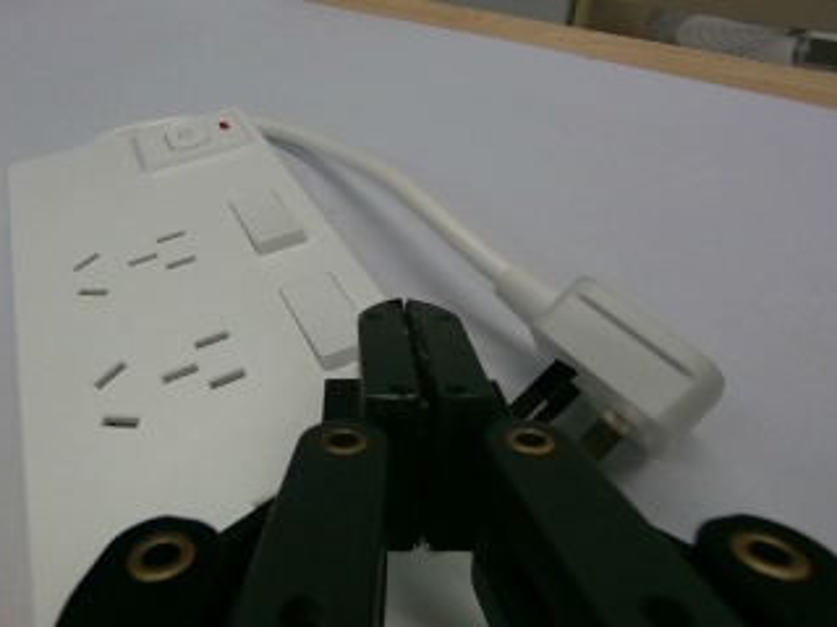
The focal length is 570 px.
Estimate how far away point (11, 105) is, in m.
0.286
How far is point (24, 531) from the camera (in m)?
0.125
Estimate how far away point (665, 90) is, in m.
0.257
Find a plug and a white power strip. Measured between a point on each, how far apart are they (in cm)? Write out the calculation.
Plug: at (649, 382), depth ≈ 10.7 cm
White power strip: at (194, 288), depth ≈ 14.3 cm
Difference in the image plane ≈ 9.8 cm
Depth difference = 14.3 - 10.7 = 3.6 cm
Straight-line distance = sqrt(difference in the image plane^2 + depth difference^2) = sqrt(9.8^2 + 3.6^2) = 10.4 cm
